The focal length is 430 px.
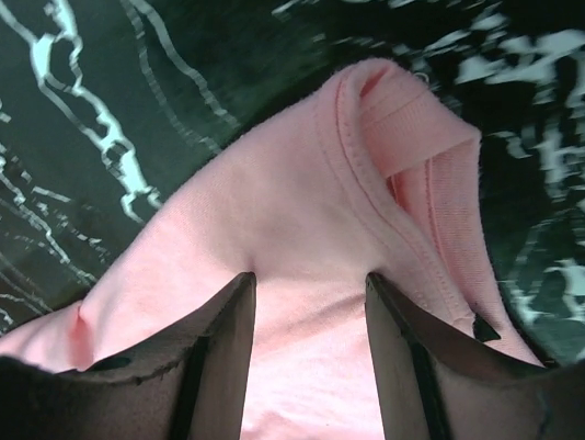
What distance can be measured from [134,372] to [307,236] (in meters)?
0.077

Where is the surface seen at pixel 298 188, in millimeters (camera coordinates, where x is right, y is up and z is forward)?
(2, 9, 127)

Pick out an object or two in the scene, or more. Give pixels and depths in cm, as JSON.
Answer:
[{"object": "stitched hem", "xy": [397, 147], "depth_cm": 11.4}, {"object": "pink cloth", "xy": [287, 202], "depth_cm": 13.1}]

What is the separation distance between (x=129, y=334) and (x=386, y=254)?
0.130 m

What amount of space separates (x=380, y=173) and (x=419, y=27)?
0.123 ft

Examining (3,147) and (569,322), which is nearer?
(569,322)

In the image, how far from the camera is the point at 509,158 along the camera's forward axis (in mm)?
108

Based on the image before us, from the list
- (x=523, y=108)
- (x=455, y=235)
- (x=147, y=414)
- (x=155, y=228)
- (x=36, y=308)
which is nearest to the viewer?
(x=147, y=414)

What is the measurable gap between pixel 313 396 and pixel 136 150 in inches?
4.99

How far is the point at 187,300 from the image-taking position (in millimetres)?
172

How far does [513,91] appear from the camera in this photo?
3.87 inches

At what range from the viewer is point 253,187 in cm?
13.3

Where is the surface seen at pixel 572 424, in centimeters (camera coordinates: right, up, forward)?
(2.5, -1.8, 3.6)

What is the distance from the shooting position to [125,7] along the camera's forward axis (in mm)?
121

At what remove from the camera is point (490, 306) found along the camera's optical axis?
0.436 ft

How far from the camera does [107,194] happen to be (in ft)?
0.562

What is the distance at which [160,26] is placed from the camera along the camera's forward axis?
4.76 inches
